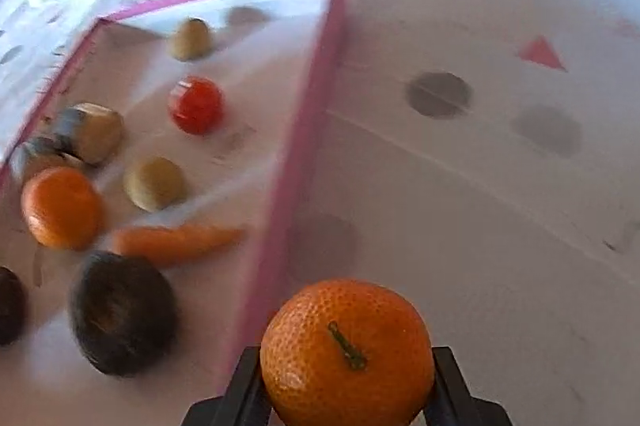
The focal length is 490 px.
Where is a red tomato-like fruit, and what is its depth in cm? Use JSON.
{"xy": [195, 104], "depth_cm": 23.0}
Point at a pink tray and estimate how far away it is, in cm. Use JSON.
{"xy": [28, 404], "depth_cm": 18.6}
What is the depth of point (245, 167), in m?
0.23
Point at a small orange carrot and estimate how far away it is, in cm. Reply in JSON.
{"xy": [164, 246], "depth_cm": 19.5}
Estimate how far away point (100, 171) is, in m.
0.25
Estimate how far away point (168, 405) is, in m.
0.17
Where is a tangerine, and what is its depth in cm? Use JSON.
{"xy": [345, 354], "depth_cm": 9.5}
